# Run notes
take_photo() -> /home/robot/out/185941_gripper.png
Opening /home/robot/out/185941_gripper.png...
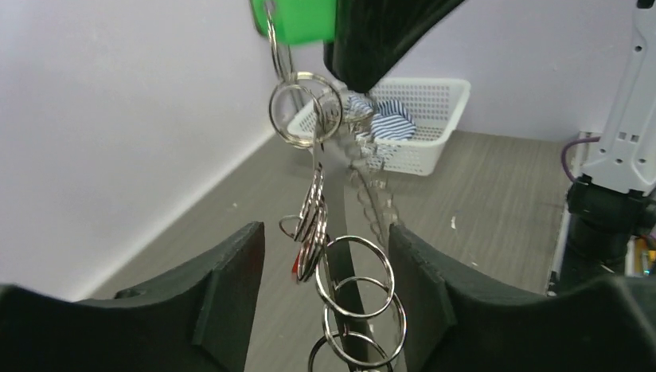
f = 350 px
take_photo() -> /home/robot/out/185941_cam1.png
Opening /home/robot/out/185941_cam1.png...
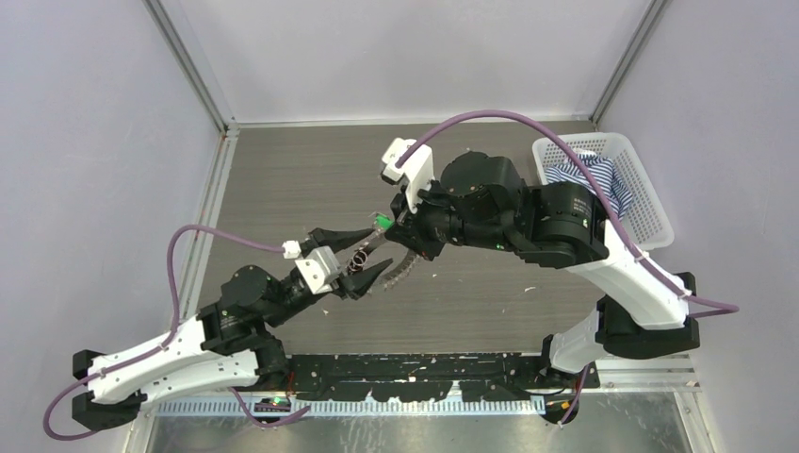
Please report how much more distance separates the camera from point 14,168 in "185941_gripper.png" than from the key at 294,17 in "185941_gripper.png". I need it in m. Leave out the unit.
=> 0.459
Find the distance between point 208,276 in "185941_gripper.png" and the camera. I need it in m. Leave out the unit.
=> 0.085
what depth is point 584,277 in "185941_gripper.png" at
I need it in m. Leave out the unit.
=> 0.449
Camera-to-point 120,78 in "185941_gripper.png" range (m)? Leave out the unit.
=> 0.647
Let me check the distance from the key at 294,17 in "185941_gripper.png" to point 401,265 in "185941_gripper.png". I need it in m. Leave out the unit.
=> 0.083
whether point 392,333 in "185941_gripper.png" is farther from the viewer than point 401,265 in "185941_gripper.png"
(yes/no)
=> yes
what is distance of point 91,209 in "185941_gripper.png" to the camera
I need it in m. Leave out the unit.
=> 0.651
